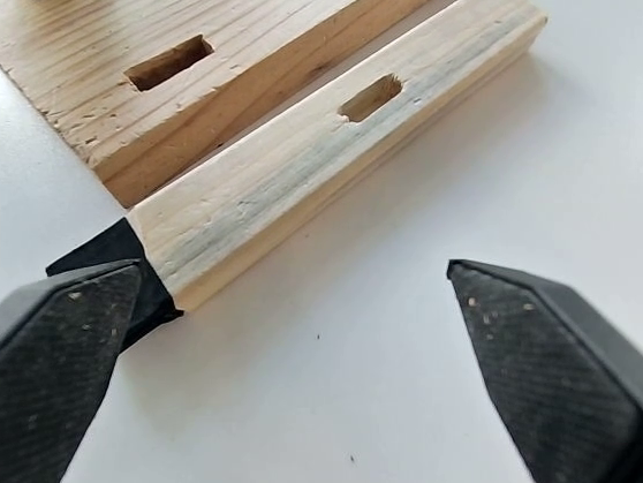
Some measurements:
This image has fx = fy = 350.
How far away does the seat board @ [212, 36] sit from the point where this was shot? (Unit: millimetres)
140
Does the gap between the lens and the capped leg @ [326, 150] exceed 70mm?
Yes.
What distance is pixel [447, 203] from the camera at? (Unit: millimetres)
136
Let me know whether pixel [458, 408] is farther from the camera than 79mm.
Yes.
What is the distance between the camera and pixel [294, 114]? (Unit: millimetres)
125
